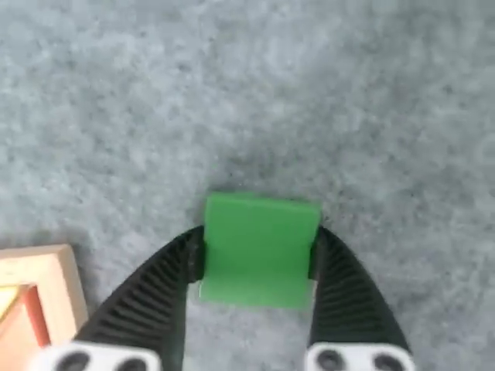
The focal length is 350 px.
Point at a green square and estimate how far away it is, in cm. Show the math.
Location: (258, 239)
Opposite edges: (205, 244), (309, 256)
Apparent size = sqrt((309 - 205)^2 + (256 - 244)^2) = 105 px
Actual size ≈ 3.2 cm
Distance = focal length * actual size / apparent size = 350 * 3.2 / 105 = 10.7 cm
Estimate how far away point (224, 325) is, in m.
0.120
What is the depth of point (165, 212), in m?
0.110
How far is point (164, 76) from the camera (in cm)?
10.0
